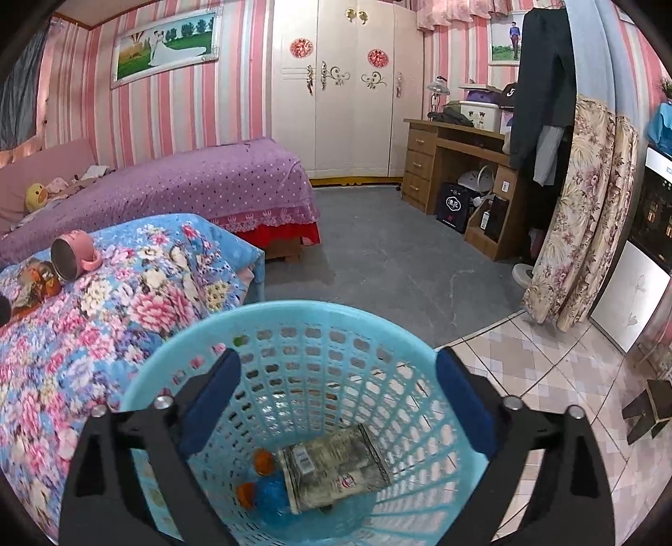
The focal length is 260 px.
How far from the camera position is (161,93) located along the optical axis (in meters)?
1.756

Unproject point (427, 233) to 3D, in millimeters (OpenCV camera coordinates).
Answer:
(589, -273, 1591)

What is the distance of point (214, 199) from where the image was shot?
89.8cm

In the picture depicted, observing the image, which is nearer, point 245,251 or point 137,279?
point 137,279

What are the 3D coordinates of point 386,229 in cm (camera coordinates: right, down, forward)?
(31.6, -29.9, 162.0)

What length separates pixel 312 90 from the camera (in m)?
1.872

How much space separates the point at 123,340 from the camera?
175 mm

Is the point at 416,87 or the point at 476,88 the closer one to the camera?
the point at 476,88

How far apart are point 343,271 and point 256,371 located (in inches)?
37.74

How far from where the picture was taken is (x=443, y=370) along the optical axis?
99mm

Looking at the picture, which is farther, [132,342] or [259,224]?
[259,224]

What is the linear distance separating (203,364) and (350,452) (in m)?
0.194

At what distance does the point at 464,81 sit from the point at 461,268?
182.0 centimetres

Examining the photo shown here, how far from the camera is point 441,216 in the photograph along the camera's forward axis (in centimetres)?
177.2

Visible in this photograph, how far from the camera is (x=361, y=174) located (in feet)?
8.149

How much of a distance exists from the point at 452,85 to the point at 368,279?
84.24 inches

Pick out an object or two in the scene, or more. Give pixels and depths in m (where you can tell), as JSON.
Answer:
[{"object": "flattened silver wrapper", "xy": [336, 466], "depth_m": 0.241}, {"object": "light blue plastic basket", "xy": [294, 319], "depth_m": 0.230}, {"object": "blue crumpled ball", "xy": [269, 496]}, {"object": "wooden desk", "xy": [454, 174], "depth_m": 1.712}]

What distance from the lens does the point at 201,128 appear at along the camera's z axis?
85.96 inches
